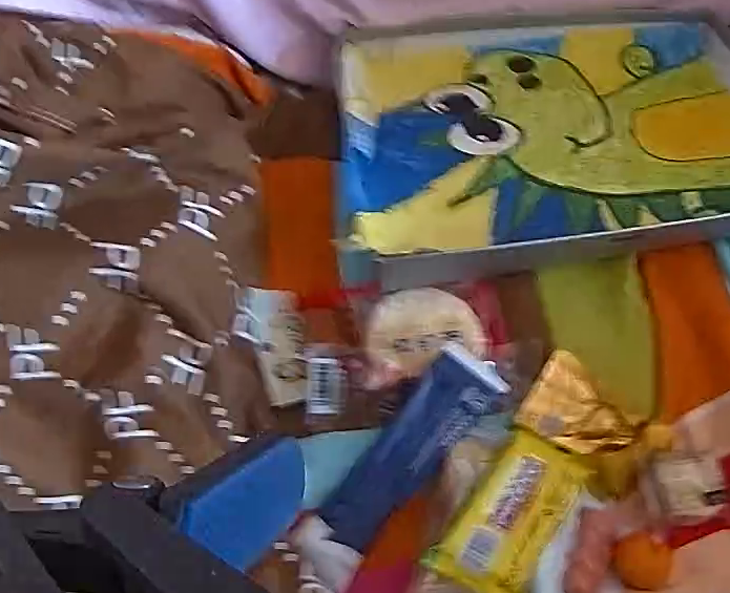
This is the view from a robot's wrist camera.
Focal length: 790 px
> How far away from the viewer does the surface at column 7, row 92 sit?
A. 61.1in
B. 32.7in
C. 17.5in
C
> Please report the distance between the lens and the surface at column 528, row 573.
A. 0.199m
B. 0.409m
B
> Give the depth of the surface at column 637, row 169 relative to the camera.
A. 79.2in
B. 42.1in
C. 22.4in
C
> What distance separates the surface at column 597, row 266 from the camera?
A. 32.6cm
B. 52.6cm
B
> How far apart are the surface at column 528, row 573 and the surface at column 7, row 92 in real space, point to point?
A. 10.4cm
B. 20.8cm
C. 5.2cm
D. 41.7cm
D
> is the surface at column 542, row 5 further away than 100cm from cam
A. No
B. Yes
A
